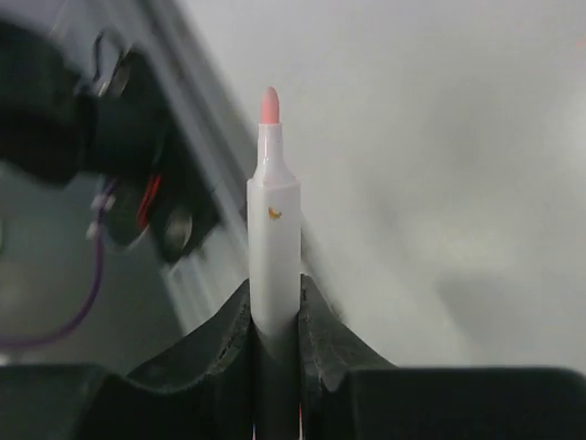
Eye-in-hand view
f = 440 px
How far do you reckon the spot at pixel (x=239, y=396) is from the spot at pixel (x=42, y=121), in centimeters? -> 23.9
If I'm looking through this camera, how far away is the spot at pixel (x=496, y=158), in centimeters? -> 18.8
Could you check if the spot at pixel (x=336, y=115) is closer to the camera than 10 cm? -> no
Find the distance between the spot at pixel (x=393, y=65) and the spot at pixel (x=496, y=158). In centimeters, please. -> 7.4
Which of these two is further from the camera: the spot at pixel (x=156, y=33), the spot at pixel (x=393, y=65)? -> spot at pixel (x=156, y=33)
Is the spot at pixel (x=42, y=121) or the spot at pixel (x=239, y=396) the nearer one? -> spot at pixel (x=239, y=396)
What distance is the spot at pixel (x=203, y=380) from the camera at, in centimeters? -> 6.3
